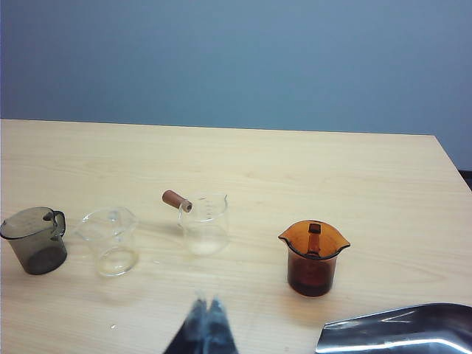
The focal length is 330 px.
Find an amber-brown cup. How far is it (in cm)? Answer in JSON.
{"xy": [313, 257], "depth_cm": 33.1}
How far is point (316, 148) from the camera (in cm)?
65.5
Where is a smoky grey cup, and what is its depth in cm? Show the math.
Location: (33, 239)
Edge pixels: (31, 208), (35, 274)
Size in the image = √((35 - 31)² + (274 - 208)²) = 66 px
True size ≈ 8.0 cm
Distance = focal length · true size / size in the image = 330 · 8.0 / 66 = 40.0 cm
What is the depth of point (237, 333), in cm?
32.9
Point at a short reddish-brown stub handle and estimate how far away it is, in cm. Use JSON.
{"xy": [178, 201], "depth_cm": 44.1}
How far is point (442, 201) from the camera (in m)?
0.497
